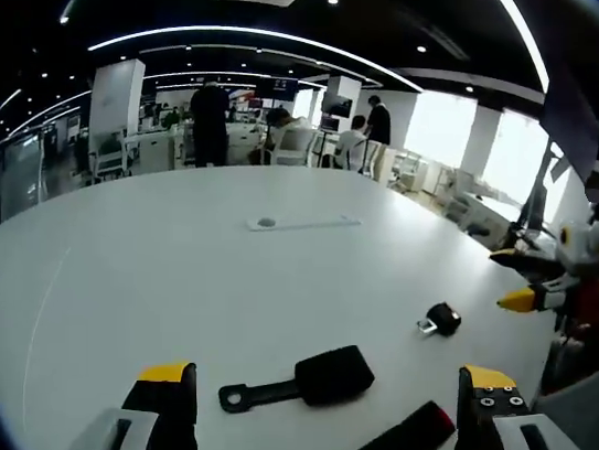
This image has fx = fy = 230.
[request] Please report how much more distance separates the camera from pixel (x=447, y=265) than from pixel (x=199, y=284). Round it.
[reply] 16 cm
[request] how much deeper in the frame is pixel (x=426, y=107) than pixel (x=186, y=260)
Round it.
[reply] 356 cm
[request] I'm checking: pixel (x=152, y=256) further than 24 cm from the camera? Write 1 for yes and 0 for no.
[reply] 1
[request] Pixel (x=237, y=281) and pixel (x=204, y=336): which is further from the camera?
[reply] pixel (x=237, y=281)
